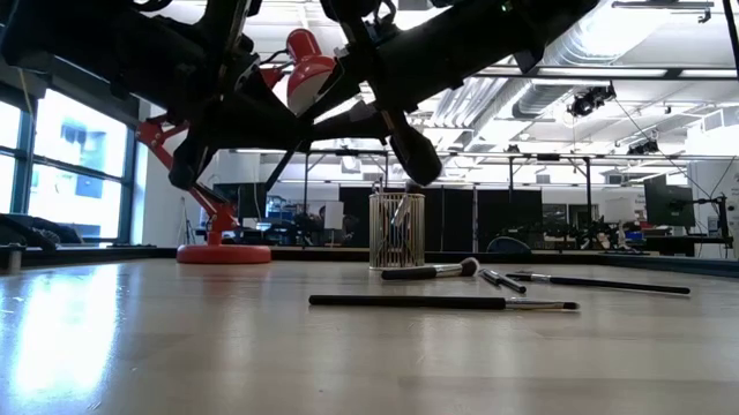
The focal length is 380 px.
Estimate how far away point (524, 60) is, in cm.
31.6
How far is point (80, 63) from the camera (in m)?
0.264
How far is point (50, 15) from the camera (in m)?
0.246
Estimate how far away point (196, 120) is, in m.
0.290
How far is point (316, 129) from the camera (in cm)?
31.8
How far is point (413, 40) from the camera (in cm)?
29.3
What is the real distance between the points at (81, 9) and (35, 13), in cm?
2.7
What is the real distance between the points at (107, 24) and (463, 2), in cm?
25.7
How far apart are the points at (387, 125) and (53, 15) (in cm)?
24.2
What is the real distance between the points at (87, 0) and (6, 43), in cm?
6.2
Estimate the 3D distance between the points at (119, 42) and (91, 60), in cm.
3.0
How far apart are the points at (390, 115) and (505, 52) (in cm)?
10.5
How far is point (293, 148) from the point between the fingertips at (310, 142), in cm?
1.5
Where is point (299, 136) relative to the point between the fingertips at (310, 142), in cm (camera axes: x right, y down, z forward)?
-0.6, -0.2, -1.4
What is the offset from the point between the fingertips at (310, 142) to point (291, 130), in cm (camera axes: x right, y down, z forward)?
-1.2, -0.6, -2.0
